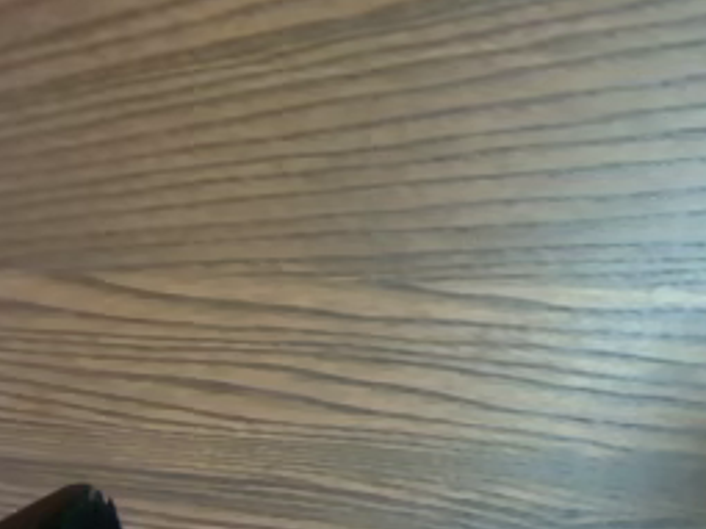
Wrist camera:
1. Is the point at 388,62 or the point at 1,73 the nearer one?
the point at 388,62
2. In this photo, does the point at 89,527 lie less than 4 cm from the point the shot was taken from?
no
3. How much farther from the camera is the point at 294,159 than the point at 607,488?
about 5.8 cm
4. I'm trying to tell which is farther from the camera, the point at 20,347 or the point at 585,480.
the point at 20,347
